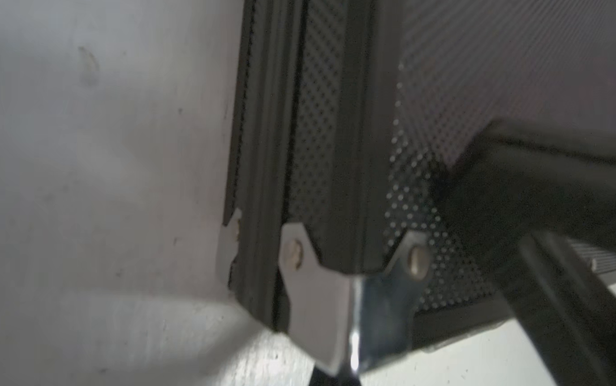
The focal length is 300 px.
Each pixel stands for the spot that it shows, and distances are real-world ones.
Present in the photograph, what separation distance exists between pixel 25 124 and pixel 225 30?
0.057 meters

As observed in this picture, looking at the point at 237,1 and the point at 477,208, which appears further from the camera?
the point at 237,1

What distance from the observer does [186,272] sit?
92 millimetres

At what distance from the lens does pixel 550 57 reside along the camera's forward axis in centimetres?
11.3

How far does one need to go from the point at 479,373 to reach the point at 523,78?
20.5cm

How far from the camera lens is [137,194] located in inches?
3.19

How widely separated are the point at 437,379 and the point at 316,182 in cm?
18.1

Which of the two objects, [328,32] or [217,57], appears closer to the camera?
[328,32]

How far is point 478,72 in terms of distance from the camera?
3.21 inches

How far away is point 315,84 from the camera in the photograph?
6.7cm

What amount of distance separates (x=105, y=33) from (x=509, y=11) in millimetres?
116

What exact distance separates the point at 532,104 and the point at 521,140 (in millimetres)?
61

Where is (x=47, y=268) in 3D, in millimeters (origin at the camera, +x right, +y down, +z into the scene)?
(-62, 17, 71)

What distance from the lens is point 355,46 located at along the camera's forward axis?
0.196 ft

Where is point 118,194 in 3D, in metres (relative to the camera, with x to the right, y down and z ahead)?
(-0.050, 0.000, 0.078)

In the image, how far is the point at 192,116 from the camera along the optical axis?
88 millimetres

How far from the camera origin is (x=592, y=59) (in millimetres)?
144

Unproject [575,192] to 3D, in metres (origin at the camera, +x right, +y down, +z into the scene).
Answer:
(0.044, 0.000, 0.051)

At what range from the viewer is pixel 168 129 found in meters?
0.084

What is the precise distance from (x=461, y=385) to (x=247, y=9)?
0.791 ft

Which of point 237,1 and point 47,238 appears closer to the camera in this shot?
point 47,238
